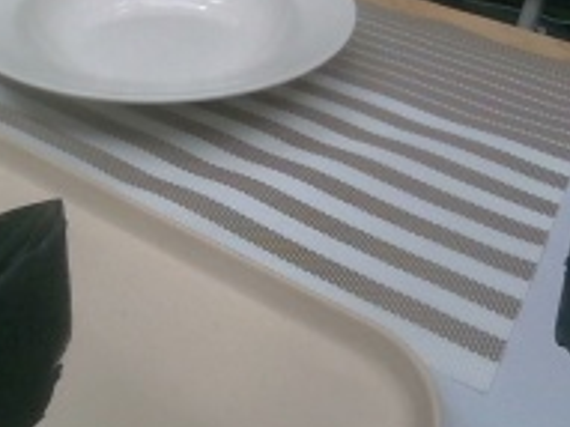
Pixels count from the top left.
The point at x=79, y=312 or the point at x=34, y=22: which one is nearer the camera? the point at x=79, y=312
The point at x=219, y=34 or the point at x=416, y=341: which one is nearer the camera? the point at x=416, y=341
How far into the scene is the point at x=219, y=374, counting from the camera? 21.6 cm
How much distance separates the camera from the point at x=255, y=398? 21.0 cm
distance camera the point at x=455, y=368 22.9 cm
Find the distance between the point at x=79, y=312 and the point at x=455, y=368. 13.4 cm
